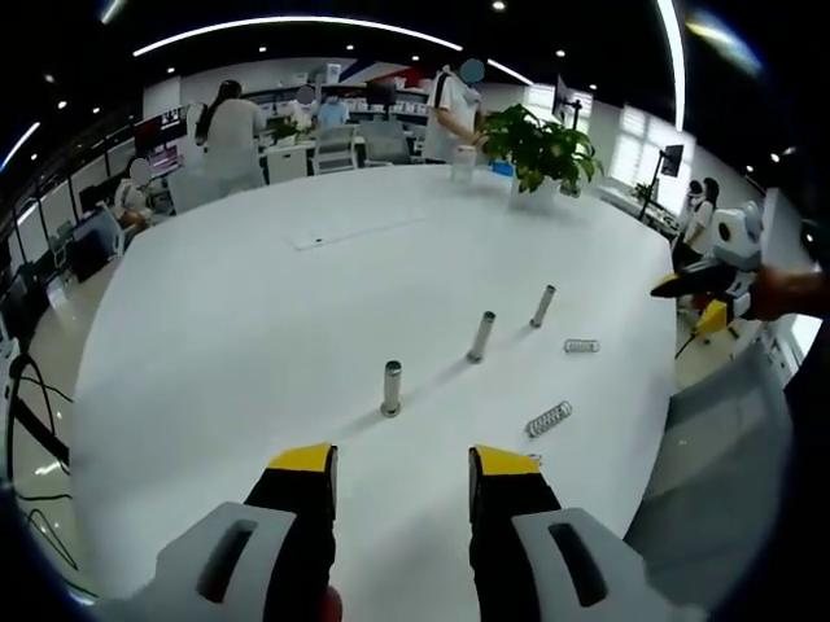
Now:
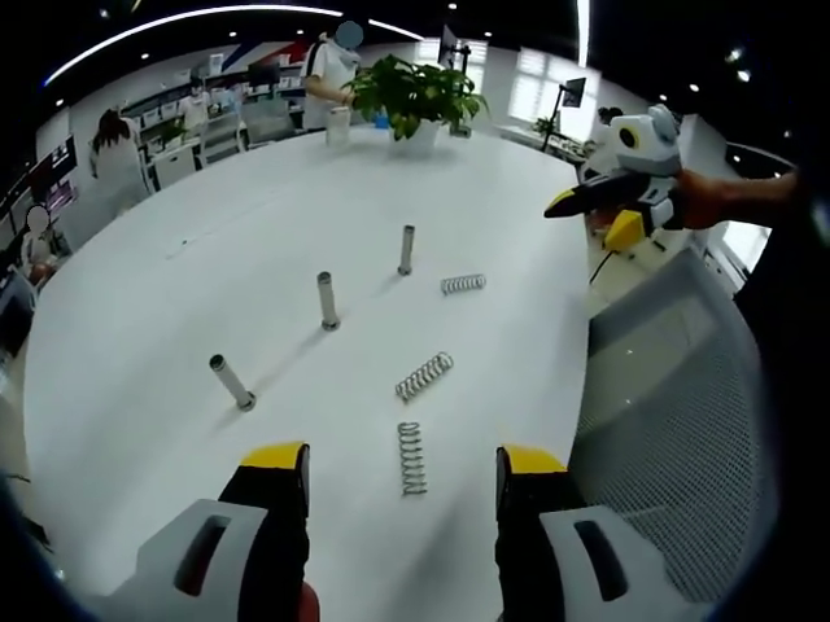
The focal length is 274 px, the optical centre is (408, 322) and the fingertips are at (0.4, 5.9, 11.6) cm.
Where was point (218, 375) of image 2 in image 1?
[389, 380]
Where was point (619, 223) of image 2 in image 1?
[710, 312]
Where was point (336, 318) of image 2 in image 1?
[482, 353]
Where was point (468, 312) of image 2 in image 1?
[584, 372]
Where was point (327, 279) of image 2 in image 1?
[491, 318]
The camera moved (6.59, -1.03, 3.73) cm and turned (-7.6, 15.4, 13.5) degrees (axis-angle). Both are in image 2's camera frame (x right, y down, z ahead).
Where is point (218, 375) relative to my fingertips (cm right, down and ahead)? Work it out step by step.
Match in image 1: (389, 380)
Lens distortion: too large to triangulate
Depth by eye ≈ 14.4 cm
Right of the camera ≈ -12.2 cm
Down from the camera ≈ 3.4 cm
Offset = (right, down, depth) - fingertips = (-12.2, 3.4, 14.4) - (0.4, 5.9, 11.6) = (-12.6, -2.5, 2.8) cm
Would closing now pinch that exact spot? no
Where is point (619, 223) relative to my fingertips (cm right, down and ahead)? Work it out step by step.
Match in image 1: (710, 312)
Lens distortion: too large to triangulate
Depth by eye ≈ 17.7 cm
Right of the camera ≈ 18.6 cm
Down from the camera ≈ -8.7 cm
Offset = (right, down, depth) - fingertips = (18.6, -8.7, 17.7) - (0.4, 5.9, 11.6) = (18.2, -14.6, 6.1) cm
Would closing now pinch that exact spot? no
